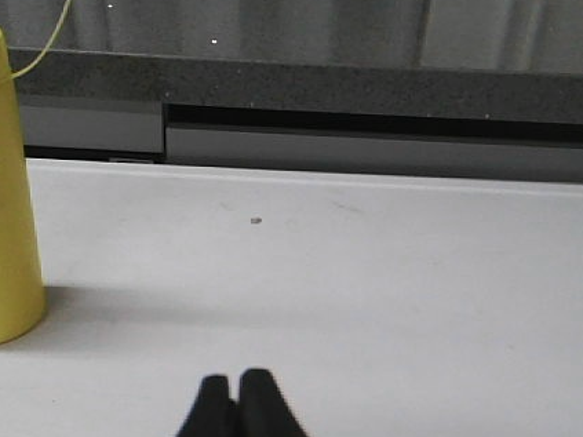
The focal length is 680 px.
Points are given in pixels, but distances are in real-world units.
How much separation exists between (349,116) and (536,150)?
15.9cm

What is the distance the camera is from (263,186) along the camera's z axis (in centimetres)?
55.8

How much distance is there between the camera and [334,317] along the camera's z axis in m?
0.410

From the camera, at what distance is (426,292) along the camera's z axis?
440 mm

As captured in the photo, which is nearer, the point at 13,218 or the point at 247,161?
the point at 13,218

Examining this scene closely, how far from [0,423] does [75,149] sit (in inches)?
12.68

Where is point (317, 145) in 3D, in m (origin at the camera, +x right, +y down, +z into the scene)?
(0.022, -0.063, 0.588)

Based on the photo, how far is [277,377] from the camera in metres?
0.359

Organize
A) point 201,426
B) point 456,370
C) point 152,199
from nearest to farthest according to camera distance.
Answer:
point 201,426 < point 456,370 < point 152,199

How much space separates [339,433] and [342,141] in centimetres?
30.9

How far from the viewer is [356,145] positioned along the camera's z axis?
0.589 metres

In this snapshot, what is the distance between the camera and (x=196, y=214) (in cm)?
50.8

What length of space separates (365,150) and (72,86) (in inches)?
9.85

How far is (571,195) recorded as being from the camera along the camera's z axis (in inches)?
22.73

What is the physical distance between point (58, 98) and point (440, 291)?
343mm

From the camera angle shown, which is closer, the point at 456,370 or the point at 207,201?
the point at 456,370

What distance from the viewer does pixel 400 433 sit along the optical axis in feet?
1.089

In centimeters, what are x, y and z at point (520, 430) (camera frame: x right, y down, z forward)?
(11.1, 10.4, 34.0)

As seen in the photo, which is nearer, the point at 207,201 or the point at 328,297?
the point at 328,297

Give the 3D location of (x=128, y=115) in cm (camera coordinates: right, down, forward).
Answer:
(-13.8, -8.8, 57.1)

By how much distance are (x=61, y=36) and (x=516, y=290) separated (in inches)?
16.06

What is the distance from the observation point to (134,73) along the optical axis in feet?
1.762

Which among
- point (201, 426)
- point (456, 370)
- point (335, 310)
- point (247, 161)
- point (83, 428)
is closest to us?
point (201, 426)
